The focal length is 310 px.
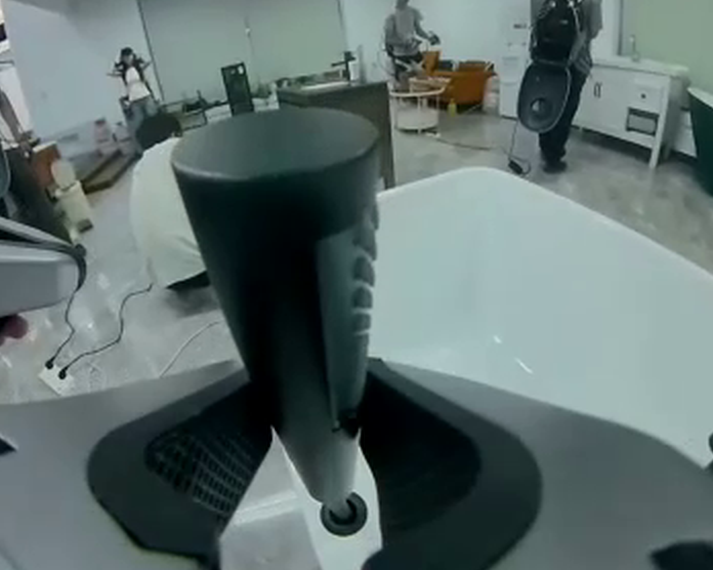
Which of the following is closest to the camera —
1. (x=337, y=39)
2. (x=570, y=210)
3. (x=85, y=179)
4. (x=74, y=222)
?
(x=570, y=210)

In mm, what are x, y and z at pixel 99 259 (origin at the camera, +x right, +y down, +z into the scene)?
(-1807, -91, 1776)

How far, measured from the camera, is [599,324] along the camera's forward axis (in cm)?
62.9

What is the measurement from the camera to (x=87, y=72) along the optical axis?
121.77 inches

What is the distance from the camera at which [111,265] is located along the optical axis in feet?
5.637

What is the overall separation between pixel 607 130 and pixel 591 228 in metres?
2.616

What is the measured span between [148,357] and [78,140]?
507.2 cm

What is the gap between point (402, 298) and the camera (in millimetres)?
890

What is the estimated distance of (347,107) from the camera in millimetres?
1428

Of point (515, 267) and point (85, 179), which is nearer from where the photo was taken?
point (515, 267)

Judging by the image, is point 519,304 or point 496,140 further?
point 496,140

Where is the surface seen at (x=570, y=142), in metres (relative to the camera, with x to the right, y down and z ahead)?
(2.095, -1.240, 2.459)

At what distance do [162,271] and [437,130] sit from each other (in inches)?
119.61

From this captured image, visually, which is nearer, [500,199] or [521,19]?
[500,199]

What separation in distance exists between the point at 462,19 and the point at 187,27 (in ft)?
14.425

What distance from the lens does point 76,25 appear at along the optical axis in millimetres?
2552

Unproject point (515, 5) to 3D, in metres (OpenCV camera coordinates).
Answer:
(2.032, -3.159, 2.530)

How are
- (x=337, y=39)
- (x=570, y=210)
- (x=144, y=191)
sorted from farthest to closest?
1. (x=337, y=39)
2. (x=144, y=191)
3. (x=570, y=210)

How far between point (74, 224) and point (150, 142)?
183.1cm

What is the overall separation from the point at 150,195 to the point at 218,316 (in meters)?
0.611

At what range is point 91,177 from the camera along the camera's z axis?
117.54 inches

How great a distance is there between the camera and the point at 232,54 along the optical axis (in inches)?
156.92

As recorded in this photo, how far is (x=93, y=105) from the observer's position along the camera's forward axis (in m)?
3.448
